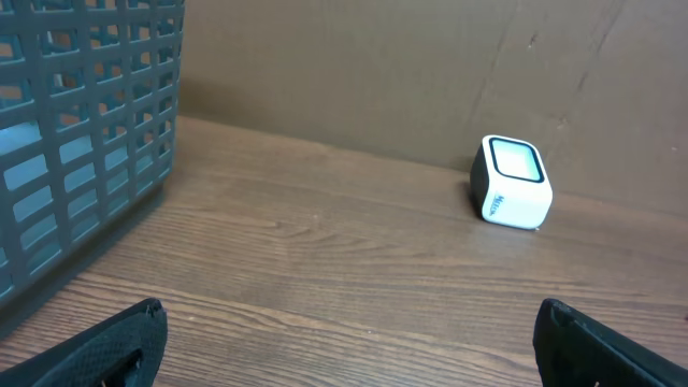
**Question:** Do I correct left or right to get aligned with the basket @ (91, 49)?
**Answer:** Left, no doubt.

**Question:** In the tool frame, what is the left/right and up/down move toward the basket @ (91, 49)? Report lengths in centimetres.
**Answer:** The gripper should go 16.1 centimetres to the left and 5.8 centimetres up.

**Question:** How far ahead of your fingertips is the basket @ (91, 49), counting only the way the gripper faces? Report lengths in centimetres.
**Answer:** About 16.7 centimetres along the axis.

